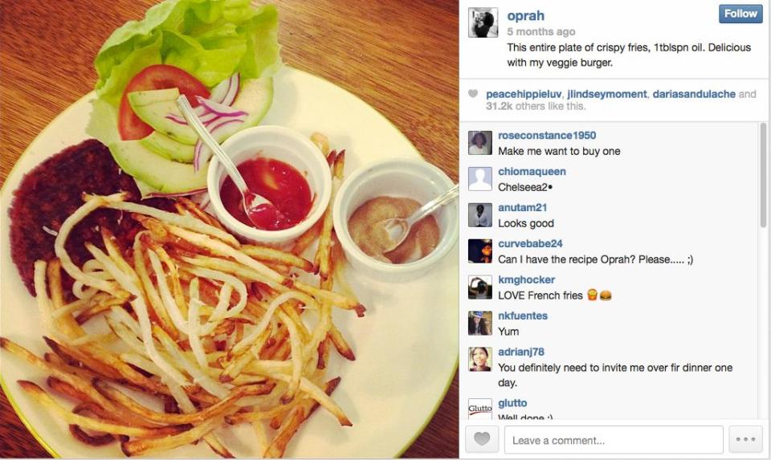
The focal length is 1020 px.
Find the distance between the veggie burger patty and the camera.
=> 58.9 centimetres
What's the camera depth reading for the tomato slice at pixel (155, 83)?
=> 60.2 centimetres
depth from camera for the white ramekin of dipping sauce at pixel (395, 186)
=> 59.8 centimetres
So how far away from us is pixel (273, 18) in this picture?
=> 62.4 centimetres
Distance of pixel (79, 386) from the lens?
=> 56.0 centimetres
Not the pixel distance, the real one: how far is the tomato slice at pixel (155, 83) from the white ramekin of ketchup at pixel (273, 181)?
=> 9.2 centimetres
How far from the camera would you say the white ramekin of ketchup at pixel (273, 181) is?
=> 59.5 centimetres
